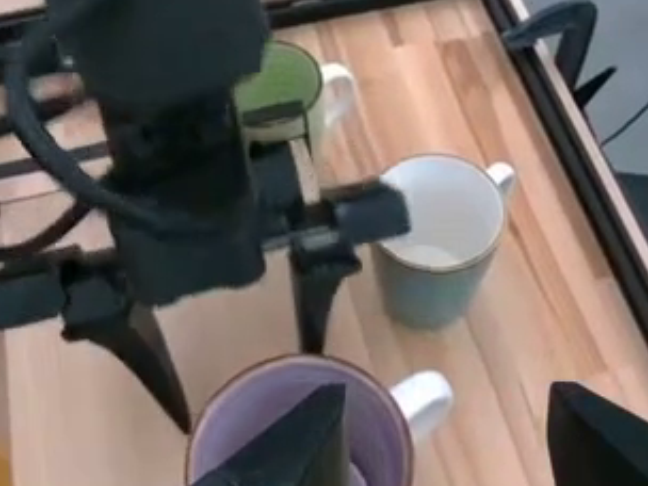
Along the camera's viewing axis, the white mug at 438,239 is 46.1 cm out.
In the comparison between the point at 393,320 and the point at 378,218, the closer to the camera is the point at 378,218.
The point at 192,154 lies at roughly 25.8 cm from the camera.
